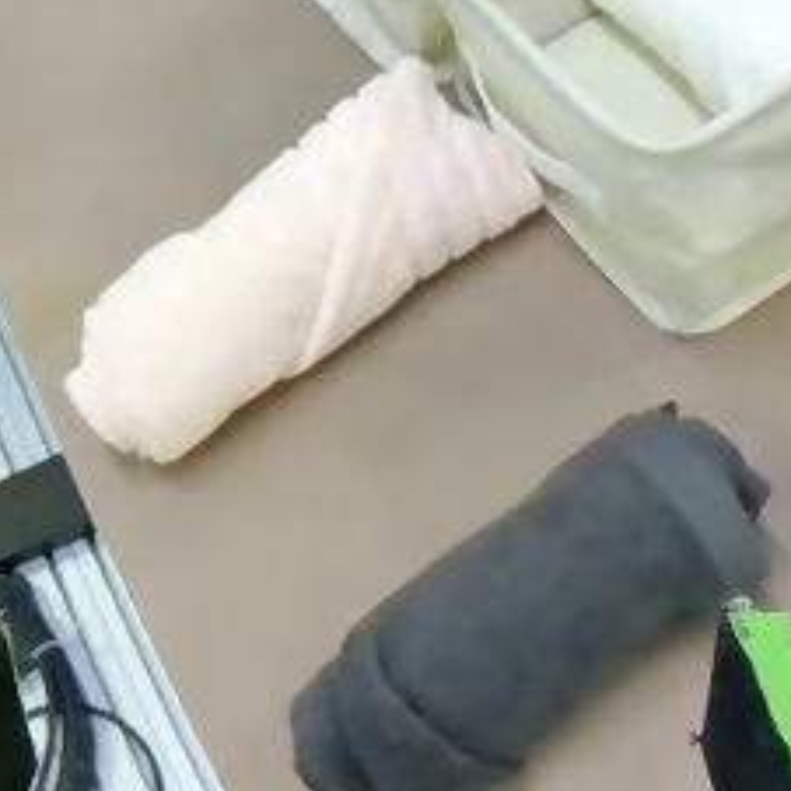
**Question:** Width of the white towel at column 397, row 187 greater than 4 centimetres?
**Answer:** yes

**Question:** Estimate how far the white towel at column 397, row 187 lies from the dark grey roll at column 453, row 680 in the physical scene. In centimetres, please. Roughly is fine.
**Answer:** Looks like 25 centimetres.

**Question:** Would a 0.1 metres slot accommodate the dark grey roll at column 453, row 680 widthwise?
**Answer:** yes

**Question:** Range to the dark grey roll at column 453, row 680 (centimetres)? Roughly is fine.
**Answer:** Around 45 centimetres.

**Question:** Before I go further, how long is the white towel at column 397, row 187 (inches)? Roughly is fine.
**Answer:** Around 9 inches long.

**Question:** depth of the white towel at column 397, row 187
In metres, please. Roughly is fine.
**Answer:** Looks like 0.60 metres.

